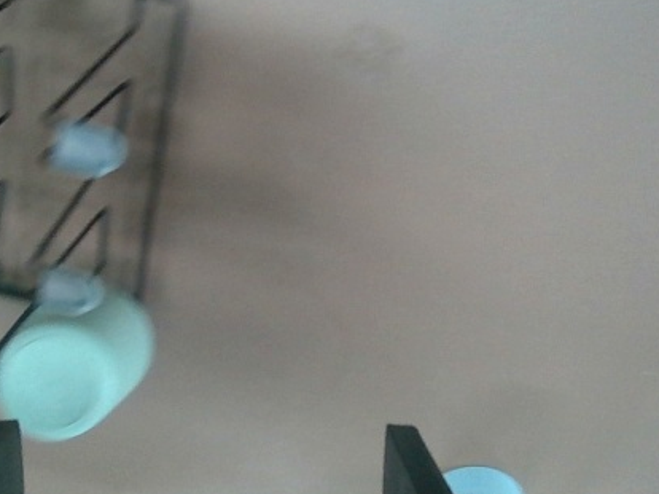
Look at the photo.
Q1. distance left right from fingers to the light blue cup near (494, 493)?
A1. 19.8 cm to the right.

Q2. Distance the end effector must still advance to come level with the light blue cup near (494, 493)?
A2. 27.8 cm.

